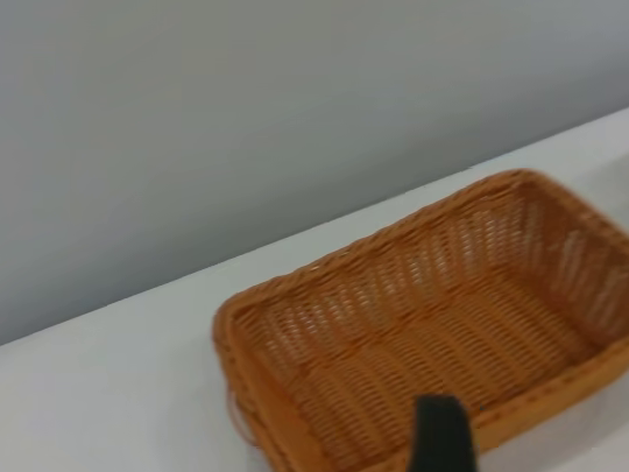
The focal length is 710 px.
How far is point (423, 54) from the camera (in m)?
0.679
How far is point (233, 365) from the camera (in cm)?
49.0
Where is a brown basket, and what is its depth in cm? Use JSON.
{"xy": [506, 300], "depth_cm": 59.4}
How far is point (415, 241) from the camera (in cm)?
57.9
